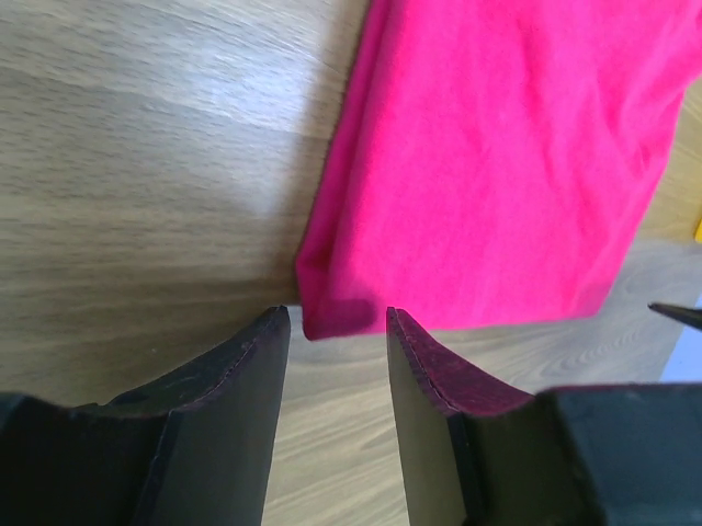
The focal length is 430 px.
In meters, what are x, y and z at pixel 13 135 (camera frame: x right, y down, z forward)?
(-0.074, -0.029, 0.092)

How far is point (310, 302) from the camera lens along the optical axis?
14.9 centimetres

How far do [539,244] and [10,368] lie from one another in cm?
22.3

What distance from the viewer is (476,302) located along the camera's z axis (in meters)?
0.202

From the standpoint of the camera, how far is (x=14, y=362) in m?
0.108

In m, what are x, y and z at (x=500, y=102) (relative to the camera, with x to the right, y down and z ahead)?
(0.059, -0.067, 0.172)

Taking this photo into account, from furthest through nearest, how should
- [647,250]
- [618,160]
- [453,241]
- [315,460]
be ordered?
[647,250]
[618,160]
[315,460]
[453,241]

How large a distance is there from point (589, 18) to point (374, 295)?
6.31 inches

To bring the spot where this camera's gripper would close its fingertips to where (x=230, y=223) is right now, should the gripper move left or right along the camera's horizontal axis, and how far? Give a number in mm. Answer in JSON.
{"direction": "left", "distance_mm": 32}

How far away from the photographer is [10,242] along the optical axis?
9.9cm

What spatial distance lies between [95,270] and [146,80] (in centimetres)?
5.0

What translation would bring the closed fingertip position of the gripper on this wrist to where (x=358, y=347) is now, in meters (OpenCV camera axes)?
(0.008, 0.019, 0.041)

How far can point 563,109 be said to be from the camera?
0.198 meters

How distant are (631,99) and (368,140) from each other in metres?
0.184

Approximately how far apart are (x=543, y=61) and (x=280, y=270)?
13.9cm

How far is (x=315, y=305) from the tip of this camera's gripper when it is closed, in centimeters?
0.8

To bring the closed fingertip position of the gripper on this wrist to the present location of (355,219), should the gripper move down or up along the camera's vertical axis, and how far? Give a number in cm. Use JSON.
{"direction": "up", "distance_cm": 3.3}

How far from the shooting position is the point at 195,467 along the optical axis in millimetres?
64

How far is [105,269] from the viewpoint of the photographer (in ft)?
0.373

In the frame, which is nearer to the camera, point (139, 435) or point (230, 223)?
point (139, 435)

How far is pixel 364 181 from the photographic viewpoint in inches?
5.59

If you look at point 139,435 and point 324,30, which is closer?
point 139,435

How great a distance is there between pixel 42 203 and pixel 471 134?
0.464 ft

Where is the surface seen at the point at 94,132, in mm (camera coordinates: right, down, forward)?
(-62, -33, 101)

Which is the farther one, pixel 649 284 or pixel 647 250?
pixel 649 284

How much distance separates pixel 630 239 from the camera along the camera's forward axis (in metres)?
0.298

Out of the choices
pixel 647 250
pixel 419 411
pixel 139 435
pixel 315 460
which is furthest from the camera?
pixel 647 250
